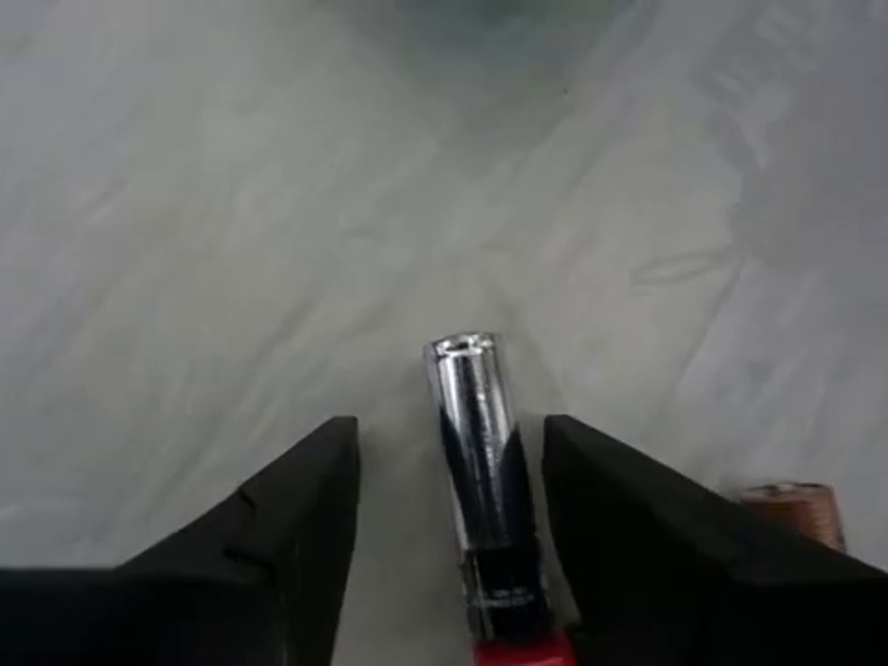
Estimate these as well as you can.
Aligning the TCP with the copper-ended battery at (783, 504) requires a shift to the right.
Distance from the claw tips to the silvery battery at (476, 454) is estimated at 1.8 cm.
